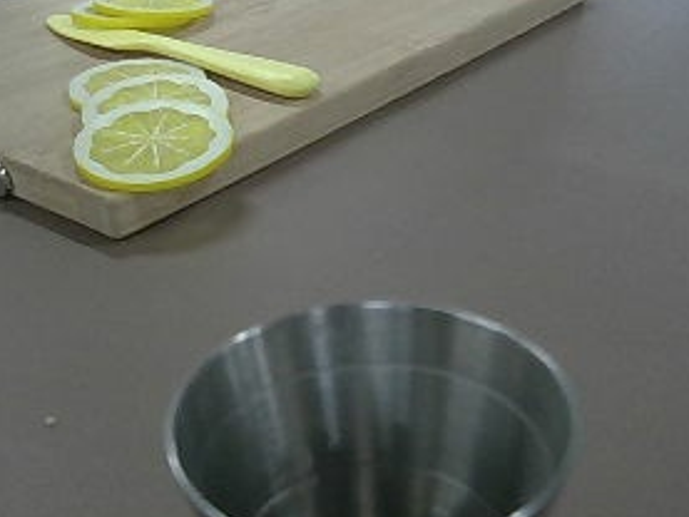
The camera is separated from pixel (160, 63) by 50 cm.
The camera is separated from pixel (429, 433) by 15 cm.
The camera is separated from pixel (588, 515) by 28 cm.
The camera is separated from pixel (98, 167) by 41 cm.
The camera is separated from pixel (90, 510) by 29 cm.
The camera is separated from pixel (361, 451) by 16 cm.
